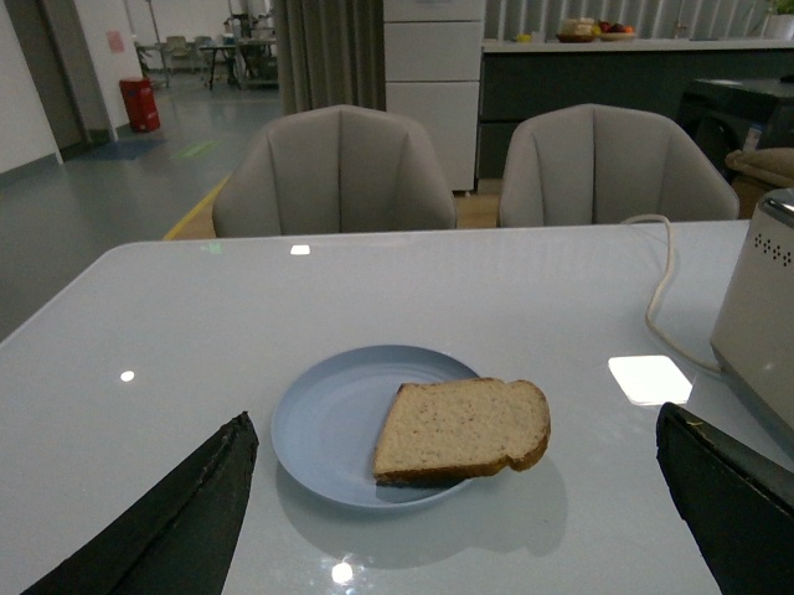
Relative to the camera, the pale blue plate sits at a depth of 452 millimetres.
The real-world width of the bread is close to 138 millimetres.
